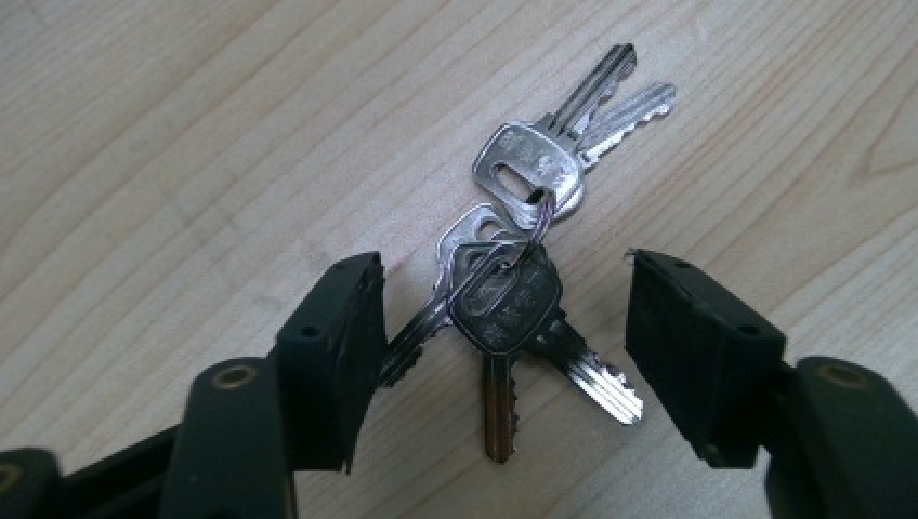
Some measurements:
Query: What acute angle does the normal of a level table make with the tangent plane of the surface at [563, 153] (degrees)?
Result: 87°
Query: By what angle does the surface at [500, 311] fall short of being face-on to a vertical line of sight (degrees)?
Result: 5°
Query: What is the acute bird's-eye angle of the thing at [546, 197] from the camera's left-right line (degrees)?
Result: 68°
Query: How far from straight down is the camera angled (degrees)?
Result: 5°
